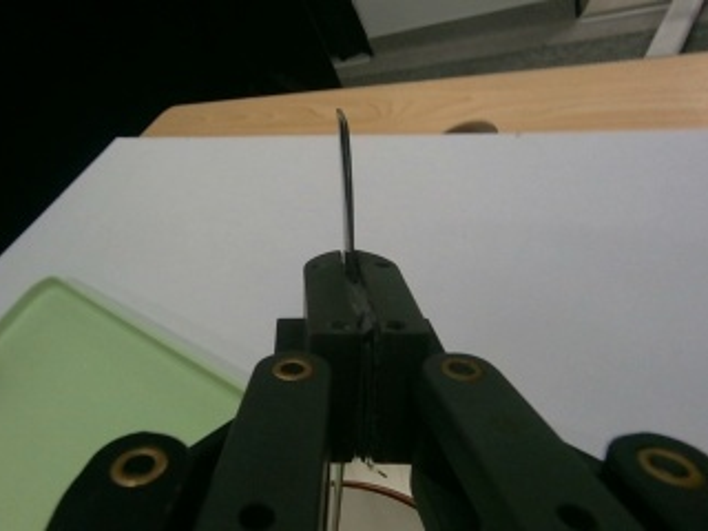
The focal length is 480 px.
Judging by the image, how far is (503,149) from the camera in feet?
1.046

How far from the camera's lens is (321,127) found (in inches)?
18.95

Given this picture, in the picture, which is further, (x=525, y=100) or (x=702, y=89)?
(x=525, y=100)

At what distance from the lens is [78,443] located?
307 millimetres

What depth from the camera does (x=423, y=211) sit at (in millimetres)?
315

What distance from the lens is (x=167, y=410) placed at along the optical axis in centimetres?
29.3

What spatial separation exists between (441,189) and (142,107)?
3.309 feet

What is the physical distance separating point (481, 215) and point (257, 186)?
210 millimetres

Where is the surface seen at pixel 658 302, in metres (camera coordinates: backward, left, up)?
(-0.222, -0.131, -0.016)

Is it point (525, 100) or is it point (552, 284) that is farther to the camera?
point (525, 100)

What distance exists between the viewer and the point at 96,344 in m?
0.369

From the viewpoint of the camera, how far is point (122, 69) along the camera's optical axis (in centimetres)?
104.8

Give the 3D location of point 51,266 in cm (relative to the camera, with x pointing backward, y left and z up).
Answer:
(-50.2, 33.5, -0.1)

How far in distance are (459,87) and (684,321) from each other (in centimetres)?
27.7

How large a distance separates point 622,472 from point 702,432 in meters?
0.166

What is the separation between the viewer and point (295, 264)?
1.101 ft

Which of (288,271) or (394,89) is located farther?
(394,89)
